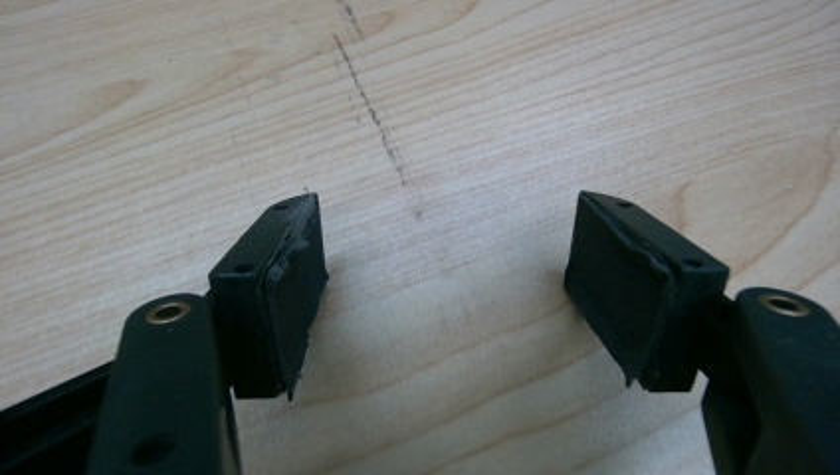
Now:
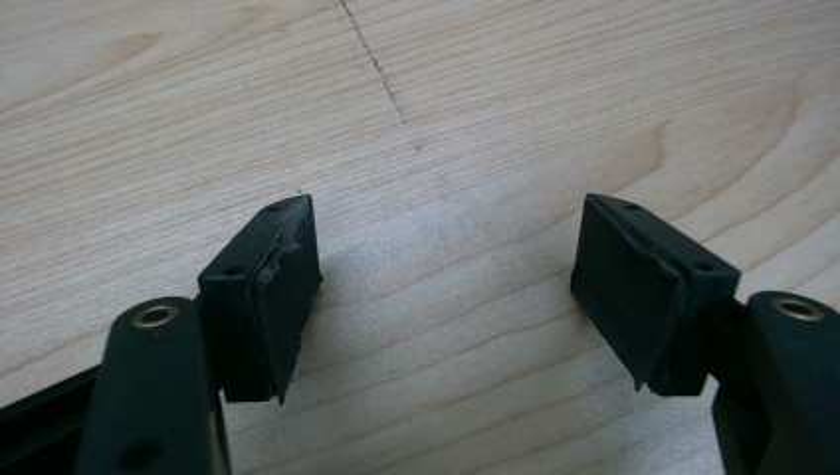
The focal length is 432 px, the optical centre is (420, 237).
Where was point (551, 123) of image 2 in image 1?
[563, 185]
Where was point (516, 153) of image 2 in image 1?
[524, 220]
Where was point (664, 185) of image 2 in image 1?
hidden
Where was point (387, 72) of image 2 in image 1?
[385, 125]
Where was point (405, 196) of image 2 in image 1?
[403, 271]
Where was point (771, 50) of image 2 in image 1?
[801, 101]
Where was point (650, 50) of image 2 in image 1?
[670, 100]
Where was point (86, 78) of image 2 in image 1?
[65, 130]
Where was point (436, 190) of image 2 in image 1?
[437, 264]
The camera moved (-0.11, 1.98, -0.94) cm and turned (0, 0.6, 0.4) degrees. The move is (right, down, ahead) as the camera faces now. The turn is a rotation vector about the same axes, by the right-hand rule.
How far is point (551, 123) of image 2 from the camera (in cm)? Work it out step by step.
Same point in image 1: (563, 185)
Lens distortion: small
Corrected for the turn = (563, 185) rotated by (0, -0.6, -0.4) degrees = (558, 184)
Shift in y = 184 - 123 = 61 px
Pixels from centre = 184 - 237 = -53 px
Depth = (focal length × move down - pixels from centre × move ahead) / shift = (432 × 1.98 - (-53) × (-0.94)) / 61 = (855.36 - 49.82) / 61 = 805.54 / 61 = 13.2 cm
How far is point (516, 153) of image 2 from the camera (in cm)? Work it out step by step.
Same point in image 1: (524, 220)
Lens distortion: small
Corrected for the turn = (524, 220) rotated by (0, -0.6, -0.4) degrees = (519, 219)
Shift in y = 219 - 153 = 66 px
Pixels from centre = 219 - 237 = -18 px
Depth = (focal length × move down - pixels from centre × move ahead) / shift = (432 × 1.98 - (-18) × (-0.94)) / 66 = (855.36 - 16.92) / 66 = 838.44 / 66 = 12.7 cm
